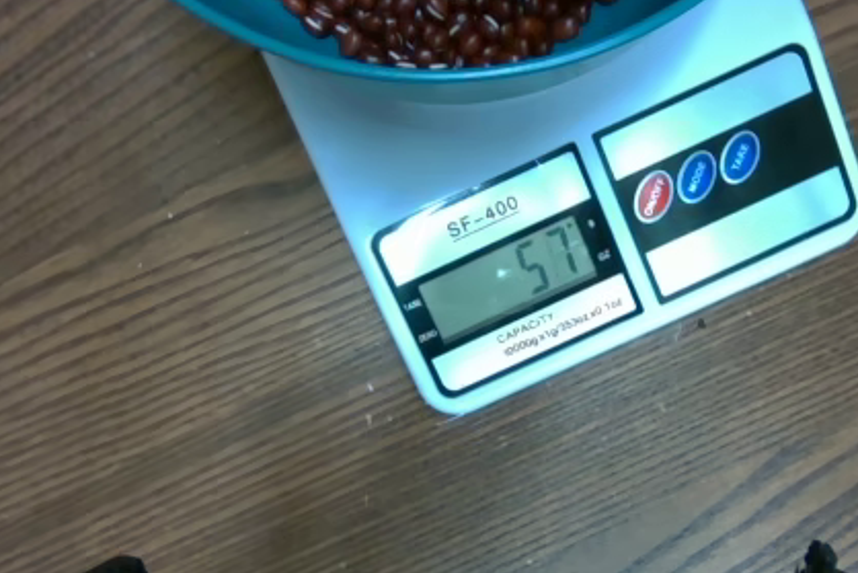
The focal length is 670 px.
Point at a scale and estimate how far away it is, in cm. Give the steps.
Position in the image: (559, 214)
Endpoints: (350, 243), (814, 35)
Apparent span = sqrt((814 - 350)**2 + (243 - 35)**2) = 508 px
True span ~ 15.2 cm
Depth = focal length * true span / apparent span = 670 * 15.2 / 508 = 20.0 cm
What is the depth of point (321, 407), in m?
0.225
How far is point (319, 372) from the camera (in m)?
0.224
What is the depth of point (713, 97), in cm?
19.8
